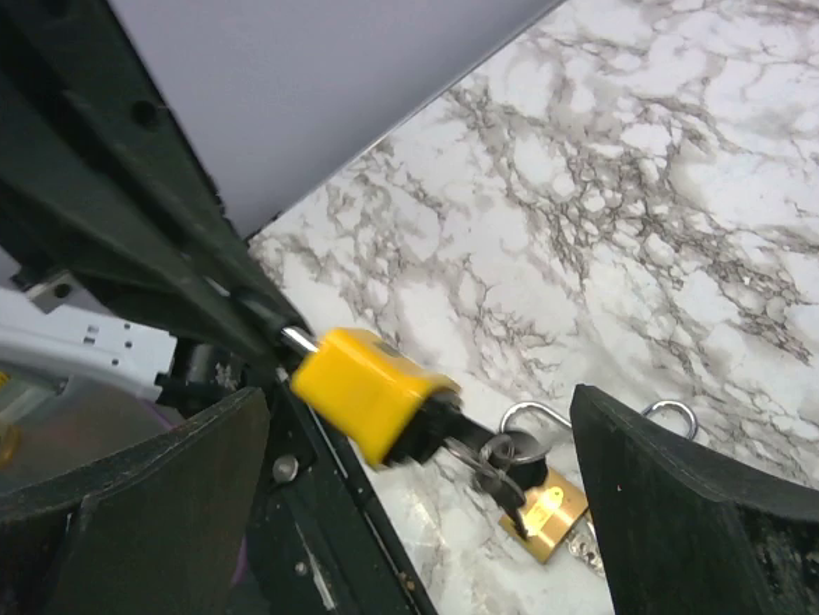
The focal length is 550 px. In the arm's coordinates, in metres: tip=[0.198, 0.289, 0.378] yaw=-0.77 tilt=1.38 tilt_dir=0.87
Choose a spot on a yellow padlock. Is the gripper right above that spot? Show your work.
Yellow padlock: pixel (355, 380)
Going straight down, the gripper lands at: (418, 399)
Error right in the picture ≈ -0.013 m
Error up in the picture ≈ 0.004 m
Picture right, in the arm's axes = (cos(yaw), sin(yaw)) = (cos(-0.77), sin(-0.77)) = (0.718, -0.696)
Picture up, in the arm's axes = (-sin(yaw), cos(yaw)) = (0.696, 0.718)
Move = error right · picture right + error up · picture up = -0.013 · (0.718, -0.696) + 0.004 · (0.696, 0.718) = (-0.007, 0.012) m
Target = tip + move = (0.198, 0.289) + (-0.007, 0.012) = (0.191, 0.301) m
Distance to move = √((-0.007)² + 0.012²) = 0.014 m
Lined up (within 0.02 m)? 0.014 < 0.02, so yes
